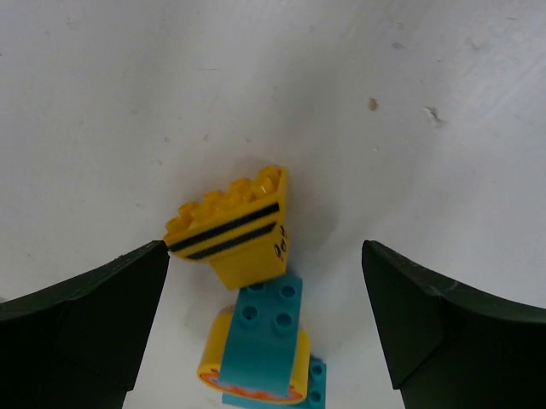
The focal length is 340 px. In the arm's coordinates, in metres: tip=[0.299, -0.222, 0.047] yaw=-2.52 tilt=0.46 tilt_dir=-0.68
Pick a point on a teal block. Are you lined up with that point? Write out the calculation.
Teal block: pixel (262, 336)
Going straight down, the gripper lands at: (262, 245)
Error right in the picture ~ 0.001 m
Error up in the picture ~ -0.038 m
Picture right, in the arm's axes = (cos(yaw), sin(yaw)) = (cos(-2.52), sin(-2.52)) = (-0.813, -0.582)
Picture up, in the arm's axes = (-sin(yaw), cos(yaw)) = (0.582, -0.813)
Move = error right * picture right + error up * picture up = 0.001 * (-0.813, -0.582) + (-0.038) * (0.582, -0.813) = (-0.023, 0.030) m
New position = tip + move = (0.299, -0.222) + (-0.023, 0.030) = (0.276, -0.192) m
Distance to move = sqrt((-0.023)**2 + 0.030**2) = 0.038 m
Lined up (within 0.02 m)? 0.038 >= 0.02, so no
